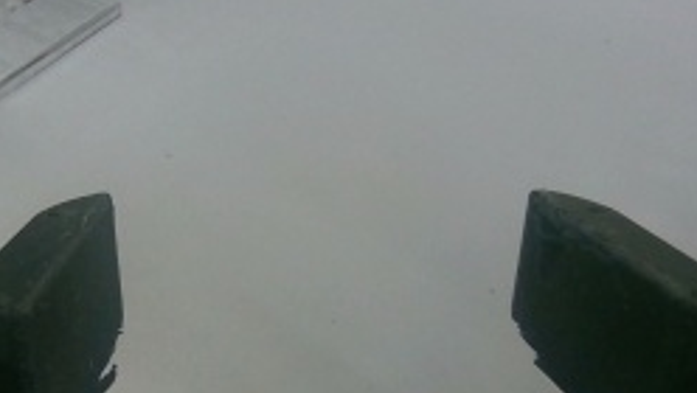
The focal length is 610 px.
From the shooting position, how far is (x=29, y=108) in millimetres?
254

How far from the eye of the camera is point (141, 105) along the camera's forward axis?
0.256m

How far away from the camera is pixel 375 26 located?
296mm

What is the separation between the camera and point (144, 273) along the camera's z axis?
199 millimetres

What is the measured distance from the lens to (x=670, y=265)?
81 millimetres

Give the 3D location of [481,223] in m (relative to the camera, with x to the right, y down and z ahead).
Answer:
(0.045, 0.010, 0.218)

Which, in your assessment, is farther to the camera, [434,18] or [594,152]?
[434,18]

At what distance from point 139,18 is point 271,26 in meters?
0.067

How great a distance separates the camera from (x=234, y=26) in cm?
29.5

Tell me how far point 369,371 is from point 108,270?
10.6 cm

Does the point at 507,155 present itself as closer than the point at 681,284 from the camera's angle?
No

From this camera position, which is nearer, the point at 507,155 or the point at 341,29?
the point at 507,155

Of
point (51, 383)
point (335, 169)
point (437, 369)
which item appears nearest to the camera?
point (51, 383)

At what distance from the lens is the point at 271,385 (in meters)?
0.174

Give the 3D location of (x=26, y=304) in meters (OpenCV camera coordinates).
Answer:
(-0.036, 0.012, 0.064)

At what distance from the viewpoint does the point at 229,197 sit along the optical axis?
0.728 ft

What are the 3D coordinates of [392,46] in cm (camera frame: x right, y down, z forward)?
(1.8, -6.7, 28.6)

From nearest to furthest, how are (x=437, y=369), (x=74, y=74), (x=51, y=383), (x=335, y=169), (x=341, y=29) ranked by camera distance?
(x=51, y=383) → (x=437, y=369) → (x=335, y=169) → (x=74, y=74) → (x=341, y=29)

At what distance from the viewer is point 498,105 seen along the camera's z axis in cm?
25.9

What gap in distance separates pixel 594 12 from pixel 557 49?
3.5 centimetres

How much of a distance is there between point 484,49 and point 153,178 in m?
0.156

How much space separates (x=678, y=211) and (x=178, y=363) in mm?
175

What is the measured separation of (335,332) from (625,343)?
114 mm
